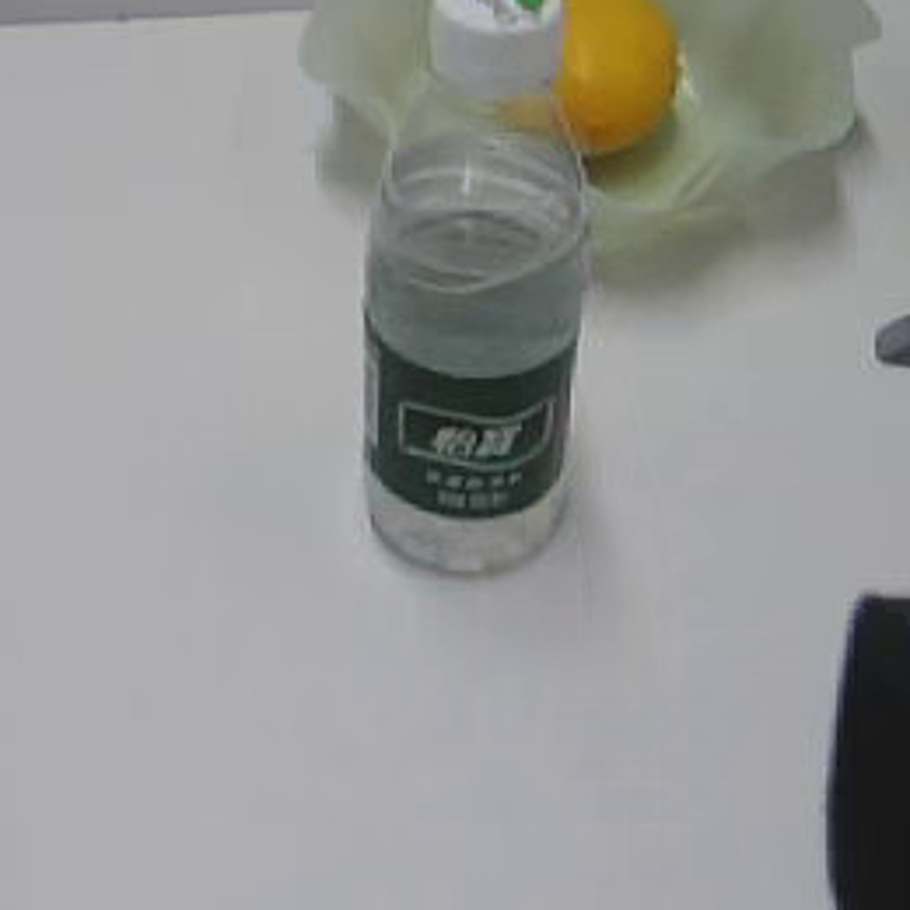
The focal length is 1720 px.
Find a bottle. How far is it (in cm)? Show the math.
Location: (481, 197)
Edge pixels: (367, 264), (584, 276)
Apparent size = √((584 − 367)² + (276 − 264)²) = 217 px
Real size ≈ 5.6 cm
Distance from the camera = focal length × real size / apparent size = 1720 × 5.6 / 217 = 44.4 cm
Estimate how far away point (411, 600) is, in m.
0.484
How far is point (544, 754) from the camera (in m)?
0.444
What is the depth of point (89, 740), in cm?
44.8
